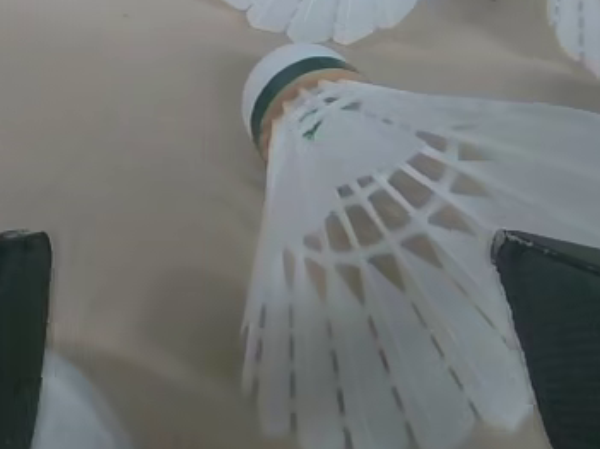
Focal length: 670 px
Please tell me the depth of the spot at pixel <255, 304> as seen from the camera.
The camera is separated from the spot at pixel <255, 304> by 12.7 cm.
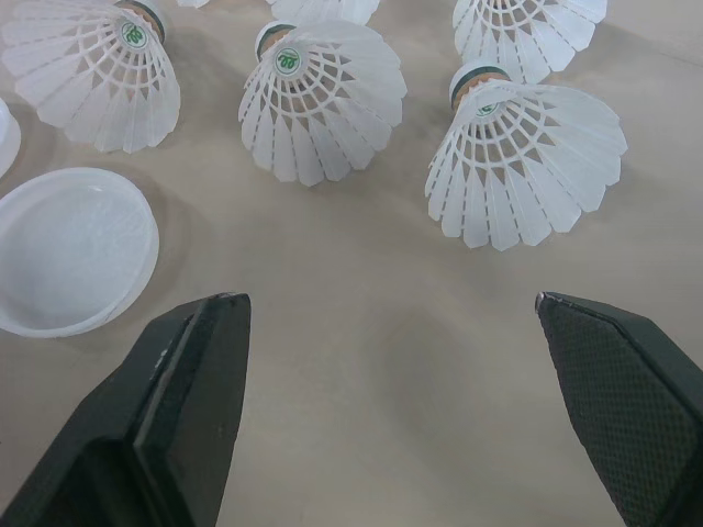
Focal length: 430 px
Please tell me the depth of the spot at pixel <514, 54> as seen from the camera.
The camera is separated from the spot at pixel <514, 54> by 18.2 cm.
